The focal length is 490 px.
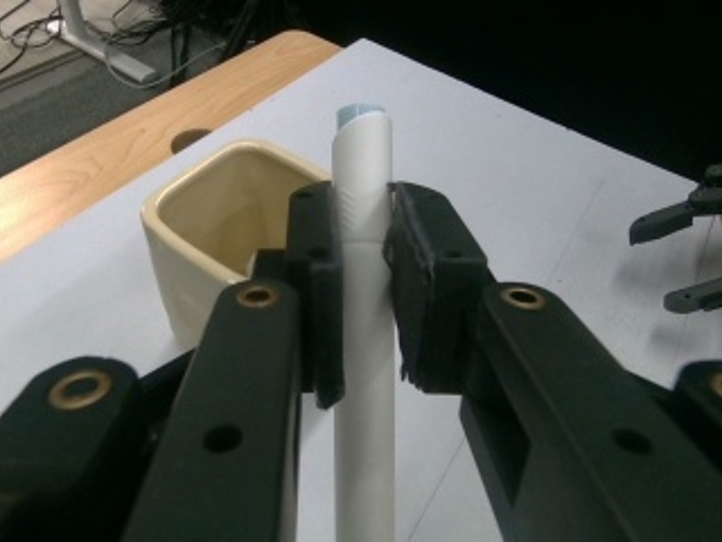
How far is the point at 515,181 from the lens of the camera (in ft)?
1.441

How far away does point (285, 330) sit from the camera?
2.85 inches

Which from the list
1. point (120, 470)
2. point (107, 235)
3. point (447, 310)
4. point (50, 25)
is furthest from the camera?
point (50, 25)

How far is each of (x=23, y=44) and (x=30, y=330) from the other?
1.799m

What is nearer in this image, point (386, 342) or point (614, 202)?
point (386, 342)

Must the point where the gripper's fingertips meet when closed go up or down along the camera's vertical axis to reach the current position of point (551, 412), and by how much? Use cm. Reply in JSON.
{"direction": "down", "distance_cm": 2.1}

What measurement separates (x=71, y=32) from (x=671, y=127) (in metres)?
1.778

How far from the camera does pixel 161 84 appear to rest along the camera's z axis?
5.045 ft

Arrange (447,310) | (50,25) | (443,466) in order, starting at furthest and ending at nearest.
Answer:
1. (50,25)
2. (443,466)
3. (447,310)

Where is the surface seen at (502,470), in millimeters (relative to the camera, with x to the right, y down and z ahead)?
(21, 30, 76)

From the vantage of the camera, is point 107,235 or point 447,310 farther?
point 107,235

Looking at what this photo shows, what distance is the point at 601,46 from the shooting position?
114.5cm

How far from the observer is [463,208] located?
40.6 cm

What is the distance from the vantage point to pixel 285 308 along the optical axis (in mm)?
77

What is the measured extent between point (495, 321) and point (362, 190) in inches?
1.66

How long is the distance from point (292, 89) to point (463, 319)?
444mm

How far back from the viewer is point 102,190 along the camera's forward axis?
0.386 metres

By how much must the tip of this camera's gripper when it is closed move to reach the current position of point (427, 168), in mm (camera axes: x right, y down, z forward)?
(60, -85, 325)

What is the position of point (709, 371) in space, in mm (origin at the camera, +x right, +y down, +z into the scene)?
(47, 14, 70)

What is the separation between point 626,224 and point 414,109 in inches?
8.59

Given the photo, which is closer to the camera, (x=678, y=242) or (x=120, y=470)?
(x=120, y=470)

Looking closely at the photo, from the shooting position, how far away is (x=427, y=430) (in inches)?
11.04

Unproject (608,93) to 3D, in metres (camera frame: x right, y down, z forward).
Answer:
(0.584, -0.421, 1.195)

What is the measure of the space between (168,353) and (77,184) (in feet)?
0.647

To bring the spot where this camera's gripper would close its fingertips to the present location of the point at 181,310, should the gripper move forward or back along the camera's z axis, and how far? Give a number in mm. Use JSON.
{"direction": "forward", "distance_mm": 131}

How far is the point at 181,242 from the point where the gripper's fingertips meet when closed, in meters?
0.119

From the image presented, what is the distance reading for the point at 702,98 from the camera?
1.103 meters
